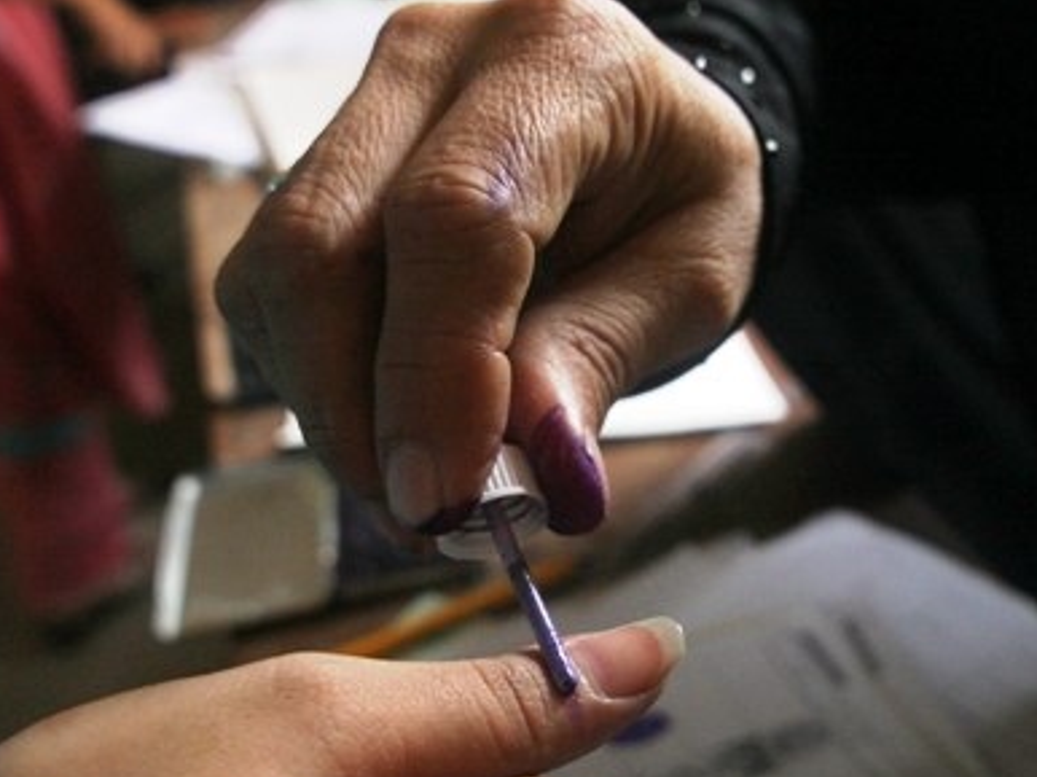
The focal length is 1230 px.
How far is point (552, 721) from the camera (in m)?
0.166
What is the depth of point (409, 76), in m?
0.207
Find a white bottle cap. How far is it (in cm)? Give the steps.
Location: (509, 501)
Edges: (460, 557), (530, 466)
Apparent span = √((530 - 460)² + (557 - 466)²) = 115 px
Actual span ≈ 1.8 cm
Depth = focal length × actual span / apparent span = 1230 × 1.8 / 115 = 19.3 cm
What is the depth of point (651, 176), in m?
0.223
